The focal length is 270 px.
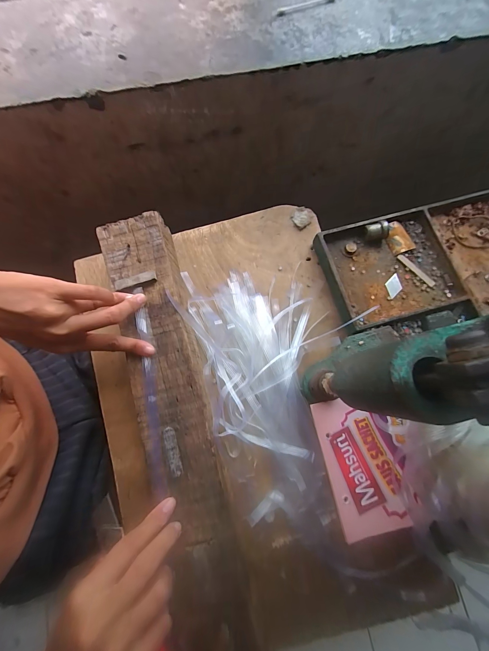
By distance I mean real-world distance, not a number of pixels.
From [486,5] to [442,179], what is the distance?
0.793 feet

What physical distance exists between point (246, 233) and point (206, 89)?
0.159 m

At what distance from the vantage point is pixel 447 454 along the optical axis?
0.232 meters

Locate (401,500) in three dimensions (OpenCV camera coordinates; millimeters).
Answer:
(145, 163, 247)

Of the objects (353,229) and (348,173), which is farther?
(348,173)

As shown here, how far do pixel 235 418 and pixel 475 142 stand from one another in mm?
594

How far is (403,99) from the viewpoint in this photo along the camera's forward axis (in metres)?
0.360

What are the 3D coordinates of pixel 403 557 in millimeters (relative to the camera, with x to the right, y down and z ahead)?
(154, 224, 257)

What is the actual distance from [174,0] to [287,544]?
0.621 m

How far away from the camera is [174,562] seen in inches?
9.29

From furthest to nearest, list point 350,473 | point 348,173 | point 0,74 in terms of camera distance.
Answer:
point 348,173
point 0,74
point 350,473

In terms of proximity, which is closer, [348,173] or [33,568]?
[33,568]

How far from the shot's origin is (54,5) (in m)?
0.303

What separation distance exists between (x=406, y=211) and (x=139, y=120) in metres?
0.341

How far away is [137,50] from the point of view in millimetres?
291

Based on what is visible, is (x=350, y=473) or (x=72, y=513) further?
(x=72, y=513)

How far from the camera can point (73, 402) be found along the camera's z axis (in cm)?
35.5

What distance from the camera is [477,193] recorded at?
0.336 m

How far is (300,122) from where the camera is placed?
14.23 inches

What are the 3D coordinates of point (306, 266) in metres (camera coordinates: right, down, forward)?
(0.079, -0.075, 0.337)

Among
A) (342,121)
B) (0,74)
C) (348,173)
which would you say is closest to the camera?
(0,74)

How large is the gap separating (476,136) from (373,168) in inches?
6.26

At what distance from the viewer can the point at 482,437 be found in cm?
21.6
